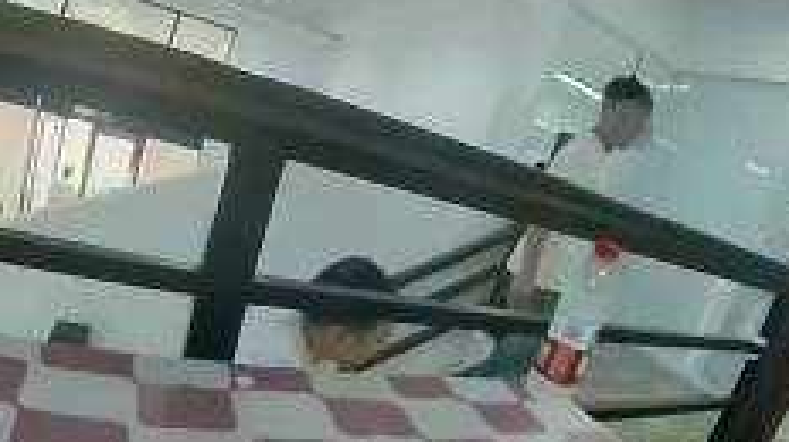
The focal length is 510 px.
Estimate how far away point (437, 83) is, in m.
4.21
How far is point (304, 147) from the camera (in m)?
0.56
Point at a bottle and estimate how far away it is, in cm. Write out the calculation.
Location: (586, 300)
Endpoints: (546, 395), (612, 242)
Size in pixels = √((612 − 546)² + (395 − 242)²) = 167 px
Physical size ≈ 22.7 cm
Distance = focal length × physical size ÷ size in pixels = 510 × 22.7 ÷ 167 = 69.3 cm
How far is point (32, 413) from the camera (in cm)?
32.9
